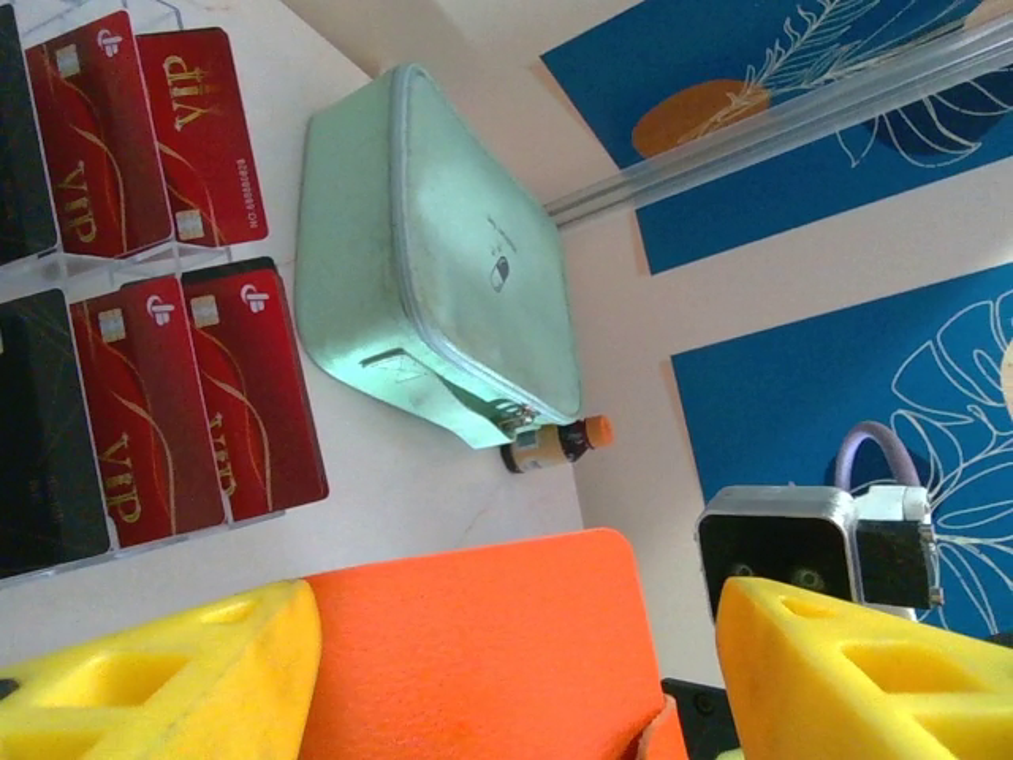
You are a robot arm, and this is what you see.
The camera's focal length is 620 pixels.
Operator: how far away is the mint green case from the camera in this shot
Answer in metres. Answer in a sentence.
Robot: Relative to the camera, the mint green case sits at a depth of 0.376 metres.
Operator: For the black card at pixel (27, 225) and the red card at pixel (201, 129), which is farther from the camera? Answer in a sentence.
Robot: Comparing the red card at pixel (201, 129) and the black card at pixel (27, 225), the more distant object is the red card.
